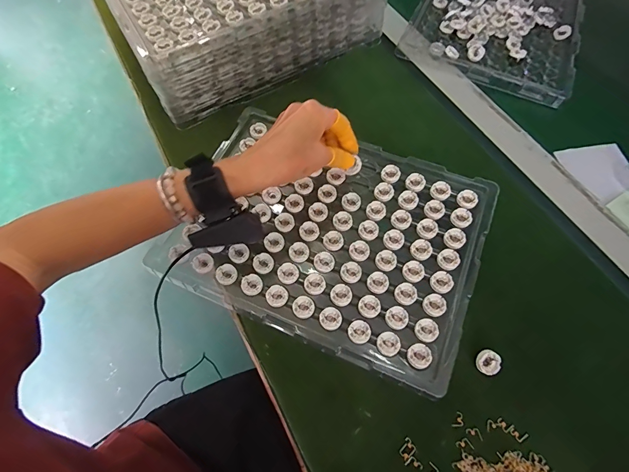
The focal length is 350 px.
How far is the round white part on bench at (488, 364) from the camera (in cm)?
34.6
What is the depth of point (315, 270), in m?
0.397
